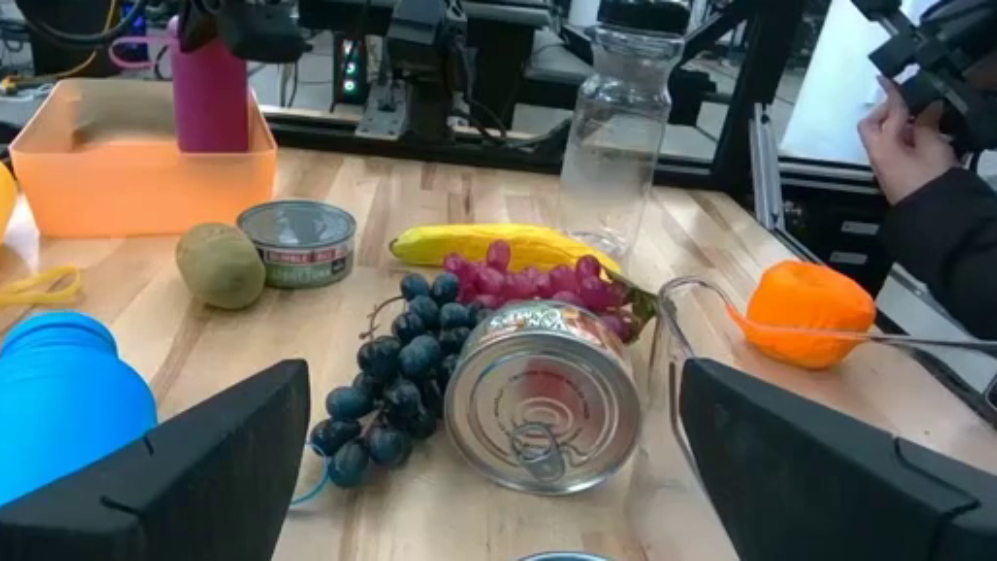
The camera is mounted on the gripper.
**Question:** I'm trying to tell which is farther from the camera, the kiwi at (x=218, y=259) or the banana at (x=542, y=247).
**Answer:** the banana

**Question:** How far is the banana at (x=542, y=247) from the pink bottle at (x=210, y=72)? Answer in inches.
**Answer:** 11.4 inches

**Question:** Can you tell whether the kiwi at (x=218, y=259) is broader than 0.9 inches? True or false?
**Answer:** true

